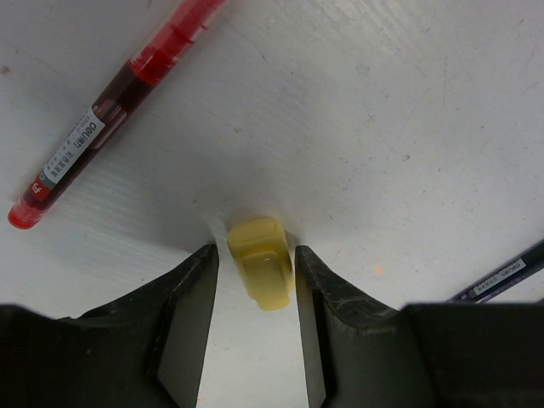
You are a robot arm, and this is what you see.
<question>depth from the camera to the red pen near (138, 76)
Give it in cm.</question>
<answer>Around 9.1 centimeters.</answer>
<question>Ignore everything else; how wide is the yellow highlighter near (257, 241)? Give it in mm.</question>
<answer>Around 22 millimeters.</answer>
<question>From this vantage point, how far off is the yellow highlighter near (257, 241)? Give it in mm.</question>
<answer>Around 132 millimeters.</answer>
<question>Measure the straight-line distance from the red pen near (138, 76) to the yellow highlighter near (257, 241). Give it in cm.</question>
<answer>Around 7.2 centimeters.</answer>
